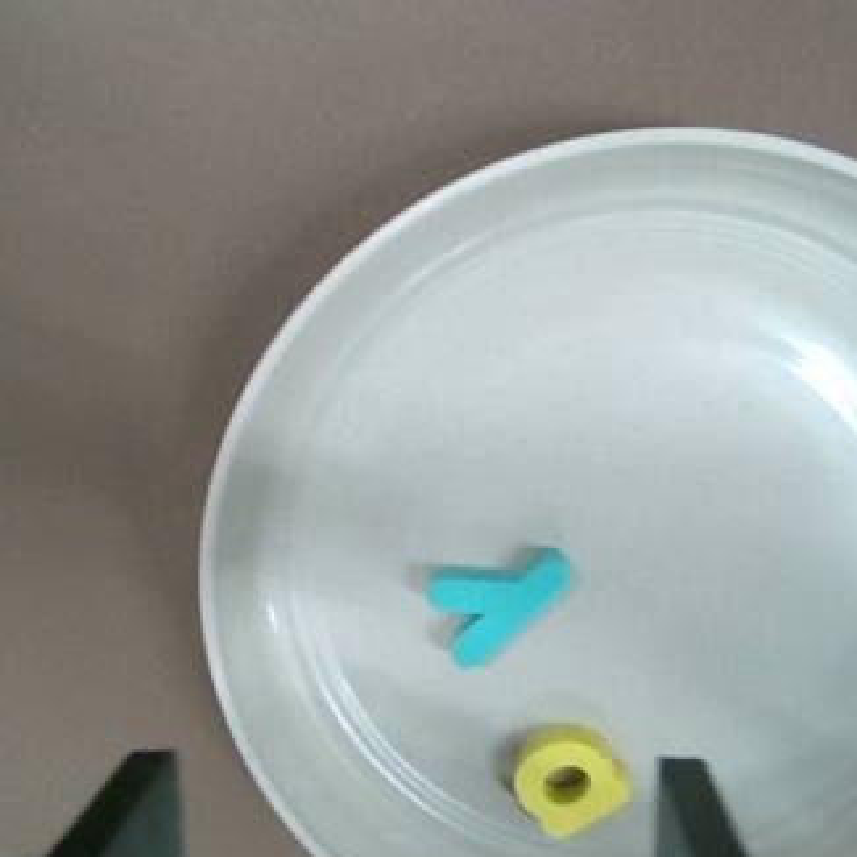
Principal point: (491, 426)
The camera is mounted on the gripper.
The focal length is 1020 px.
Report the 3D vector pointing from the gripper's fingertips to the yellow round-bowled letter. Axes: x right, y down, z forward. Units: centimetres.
3.0, 2.9, 9.1
